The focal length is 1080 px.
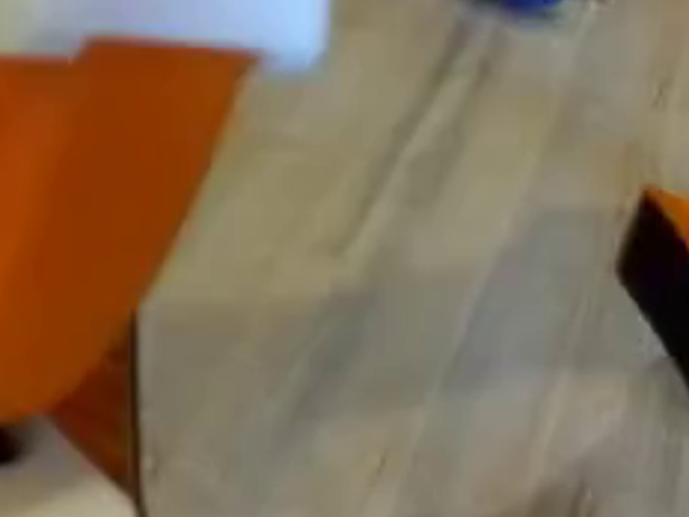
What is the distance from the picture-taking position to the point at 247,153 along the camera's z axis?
50.0cm

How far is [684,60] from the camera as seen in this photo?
683 millimetres

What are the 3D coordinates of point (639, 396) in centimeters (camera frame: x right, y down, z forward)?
(10.8, 5.1, 44.3)

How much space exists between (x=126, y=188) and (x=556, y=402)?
33.7 centimetres

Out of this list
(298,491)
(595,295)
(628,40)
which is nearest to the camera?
(298,491)

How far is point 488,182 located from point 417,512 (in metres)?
0.21

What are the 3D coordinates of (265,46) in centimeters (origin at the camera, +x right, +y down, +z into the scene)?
(-0.8, -2.2, 10.9)

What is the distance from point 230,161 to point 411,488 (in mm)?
181

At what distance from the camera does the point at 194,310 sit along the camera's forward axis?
0.41 meters

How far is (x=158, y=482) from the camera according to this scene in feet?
1.14

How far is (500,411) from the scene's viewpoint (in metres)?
0.42

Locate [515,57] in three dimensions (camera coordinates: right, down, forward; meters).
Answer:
(0.095, -0.115, 0.638)

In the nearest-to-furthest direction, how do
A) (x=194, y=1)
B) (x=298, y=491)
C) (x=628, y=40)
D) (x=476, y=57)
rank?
(x=194, y=1), (x=298, y=491), (x=476, y=57), (x=628, y=40)

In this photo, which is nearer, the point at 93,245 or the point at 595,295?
the point at 93,245

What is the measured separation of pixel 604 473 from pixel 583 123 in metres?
0.24

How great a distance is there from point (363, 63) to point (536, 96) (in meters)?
0.09

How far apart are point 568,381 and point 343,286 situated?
9.0cm

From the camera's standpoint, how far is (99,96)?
10.4 centimetres

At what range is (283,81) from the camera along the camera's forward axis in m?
0.56

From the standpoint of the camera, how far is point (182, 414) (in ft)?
1.22

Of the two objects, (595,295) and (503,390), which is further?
(595,295)

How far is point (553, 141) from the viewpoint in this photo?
0.58m

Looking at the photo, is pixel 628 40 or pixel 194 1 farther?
pixel 628 40
